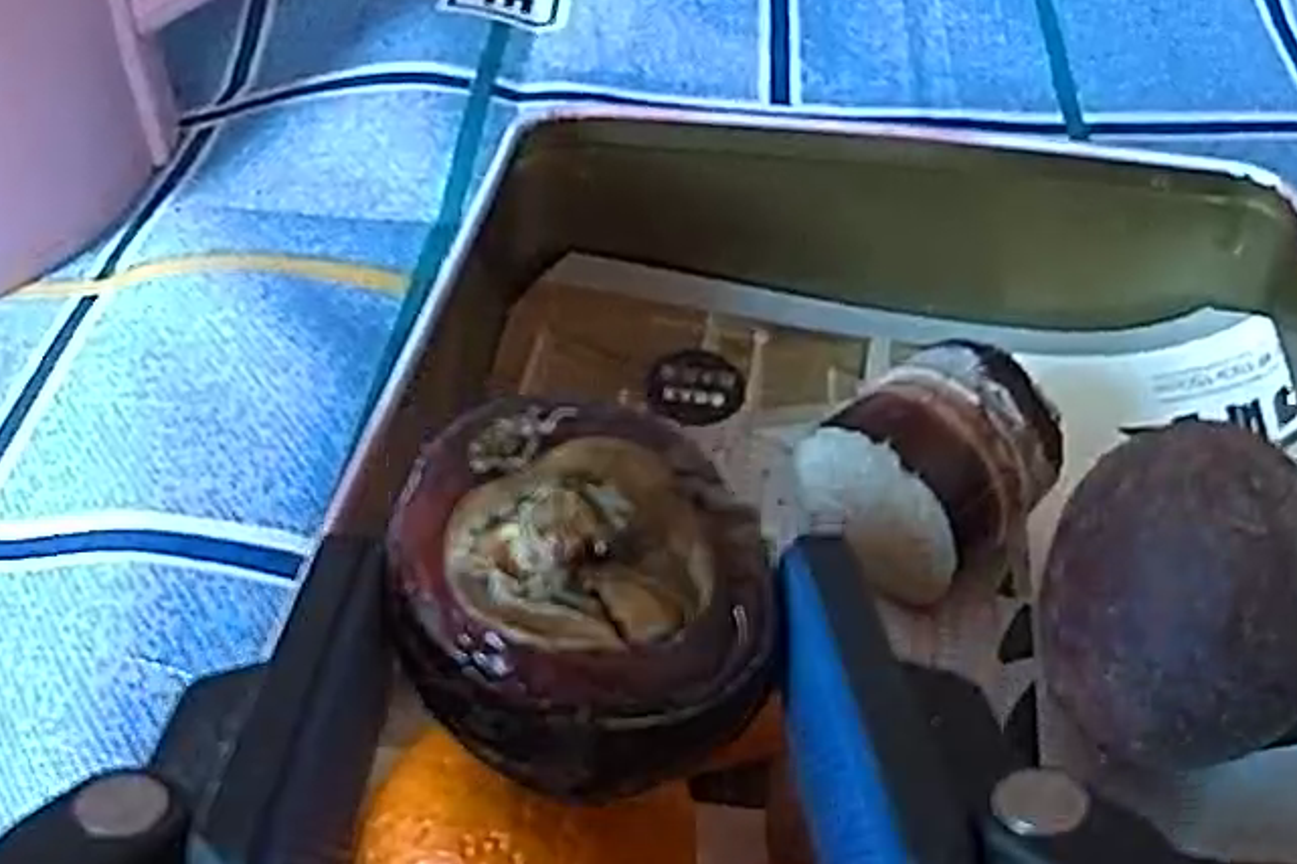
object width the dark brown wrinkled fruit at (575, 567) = 0.035 metres
